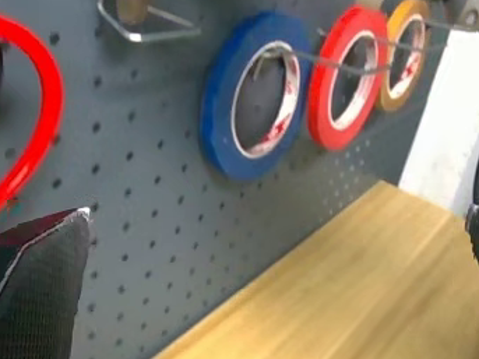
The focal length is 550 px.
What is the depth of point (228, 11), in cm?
30.7
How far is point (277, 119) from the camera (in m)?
0.387
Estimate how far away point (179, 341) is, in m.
0.406
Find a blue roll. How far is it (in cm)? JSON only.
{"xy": [268, 31], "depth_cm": 32.6}
